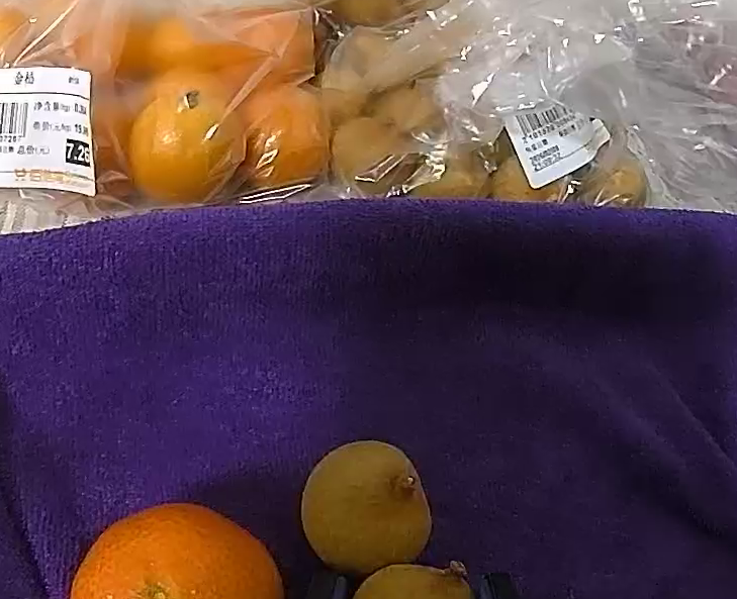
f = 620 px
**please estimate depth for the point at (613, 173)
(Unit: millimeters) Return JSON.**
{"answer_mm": 188}

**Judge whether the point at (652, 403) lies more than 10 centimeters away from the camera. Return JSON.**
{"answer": true}

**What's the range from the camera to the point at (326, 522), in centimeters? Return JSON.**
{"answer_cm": 11.3}

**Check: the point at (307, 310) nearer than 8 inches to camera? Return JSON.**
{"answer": true}

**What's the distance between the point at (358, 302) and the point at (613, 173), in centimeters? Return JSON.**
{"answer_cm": 9.9}

